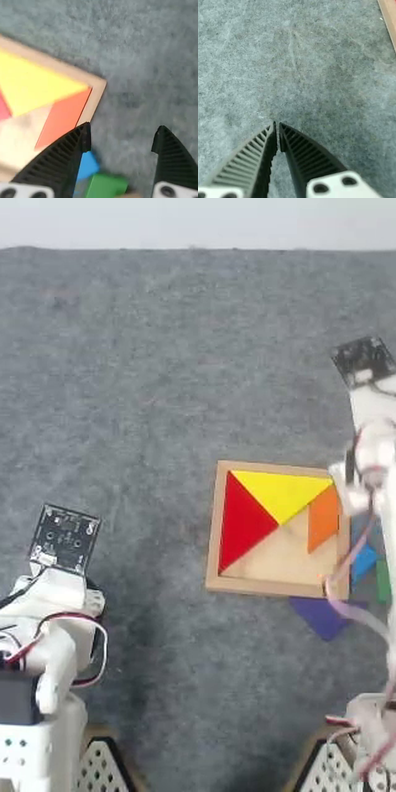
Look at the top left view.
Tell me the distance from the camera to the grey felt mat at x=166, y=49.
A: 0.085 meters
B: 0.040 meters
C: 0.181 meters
C
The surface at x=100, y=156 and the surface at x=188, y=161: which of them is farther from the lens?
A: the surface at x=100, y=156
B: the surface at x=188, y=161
A
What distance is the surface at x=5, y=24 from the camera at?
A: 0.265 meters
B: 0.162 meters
B
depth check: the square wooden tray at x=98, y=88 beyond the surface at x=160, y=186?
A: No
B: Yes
B
